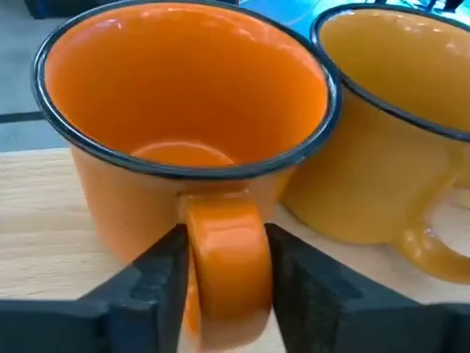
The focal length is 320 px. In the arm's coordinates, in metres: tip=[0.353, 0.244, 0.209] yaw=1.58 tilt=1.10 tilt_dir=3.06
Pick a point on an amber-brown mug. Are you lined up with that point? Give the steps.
Amber-brown mug: pixel (407, 127)
Going straight down, the gripper lands at: (224, 234)
Error right in the image ≈ 0.074 m
Error up in the image ≈ 0.042 m
Image right, in the arm's axes = (cos(yaw), sin(yaw)) = (cos(1.58), sin(1.58)) = (-0.009, 1.000)
Image up, in the arm's axes = (-sin(yaw), cos(yaw)) = (-1.000, -0.009)
Move = error right * image right + error up * image up = 0.074 * (-0.009, 1.000) + 0.042 * (-1.000, -0.009) = (-0.043, 0.074) m
Target = tip + move = (0.353, 0.244) + (-0.043, 0.074) = (0.310, 0.318) m
Length of the move = sqrt((-0.043)^2 + 0.074^2) = 0.086 m
Lined up (within 0.02 m)? 0.086 >= 0.02, so no
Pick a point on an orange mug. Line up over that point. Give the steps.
Orange mug: pixel (172, 108)
Going straight down, the gripper lands at: (224, 234)
Error right in the image ≈ -0.020 m
Error up in the image ≈ 0.091 m
Image right, in the arm's axes = (cos(yaw), sin(yaw)) = (cos(1.58), sin(1.58)) = (-0.009, 1.000)
Image up, in the arm's axes = (-sin(yaw), cos(yaw)) = (-1.000, -0.009)
Move = error right * image right + error up * image up = -0.020 * (-0.009, 1.000) + 0.091 * (-1.000, -0.009) = (-0.091, -0.021) m
Target = tip + move = (0.353, 0.244) + (-0.091, -0.021) = (0.262, 0.223) m
Length of the move = sqrt((-0.091)^2 + (-0.021)^2) = 0.093 m
Lined up before moving (within 0.02 m)? 0.093 >= 0.02, so no
